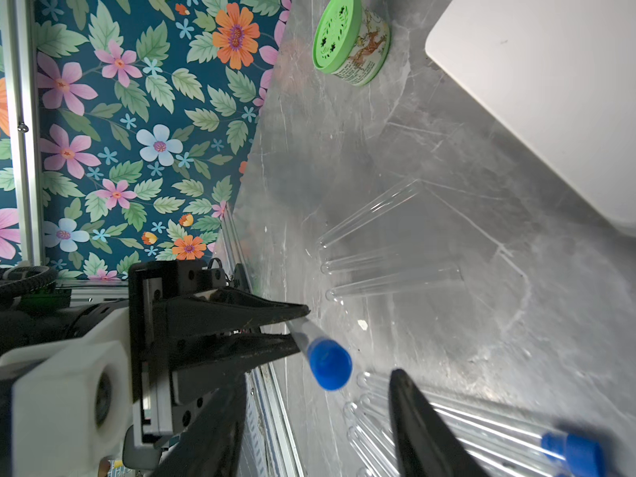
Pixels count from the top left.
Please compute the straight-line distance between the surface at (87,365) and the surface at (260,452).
Approx. 39.8 centimeters
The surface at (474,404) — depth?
Approx. 17.4 centimeters
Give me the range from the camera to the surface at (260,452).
Approx. 39.8 centimeters
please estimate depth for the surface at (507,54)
Approx. 12.6 centimeters
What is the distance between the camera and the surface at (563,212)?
Approx. 14.8 centimeters
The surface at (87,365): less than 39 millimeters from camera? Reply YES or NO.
NO
